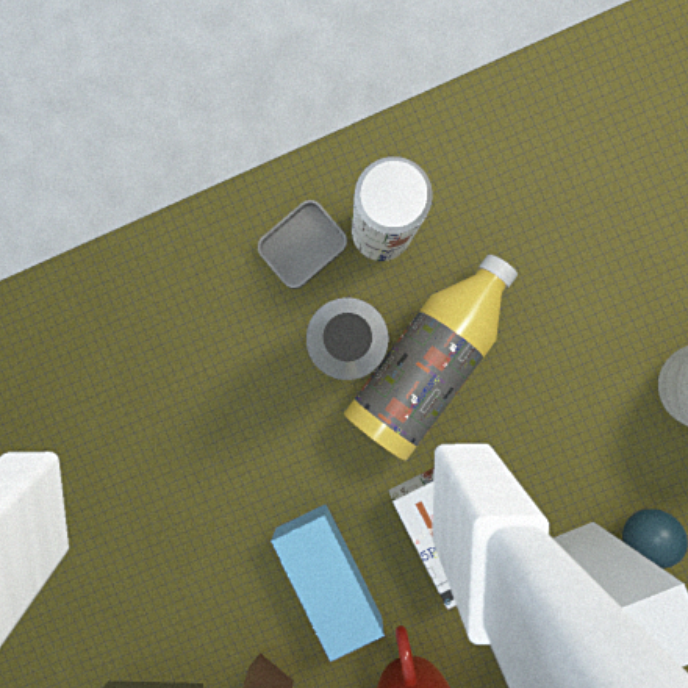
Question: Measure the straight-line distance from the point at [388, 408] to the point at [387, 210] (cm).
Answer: approximately 15.8 centimetres

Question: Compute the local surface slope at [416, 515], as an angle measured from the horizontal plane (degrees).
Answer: approximately 0 deg

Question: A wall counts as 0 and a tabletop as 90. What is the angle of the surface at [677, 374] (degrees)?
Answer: approximately 6 deg

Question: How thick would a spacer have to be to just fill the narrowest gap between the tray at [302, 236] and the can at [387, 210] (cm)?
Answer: approximately 0.6 centimetres

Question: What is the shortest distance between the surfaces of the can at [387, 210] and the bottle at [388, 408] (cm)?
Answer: approximately 4.5 centimetres

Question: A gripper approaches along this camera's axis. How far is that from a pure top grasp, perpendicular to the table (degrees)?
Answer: approximately 1 deg

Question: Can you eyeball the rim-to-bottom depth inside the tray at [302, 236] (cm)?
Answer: approximately 1.2 centimetres

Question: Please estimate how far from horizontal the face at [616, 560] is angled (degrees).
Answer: approximately 90 deg

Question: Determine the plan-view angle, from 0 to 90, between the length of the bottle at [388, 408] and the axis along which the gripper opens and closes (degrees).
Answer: approximately 52 deg

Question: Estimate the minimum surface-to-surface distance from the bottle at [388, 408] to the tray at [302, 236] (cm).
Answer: approximately 8.6 centimetres

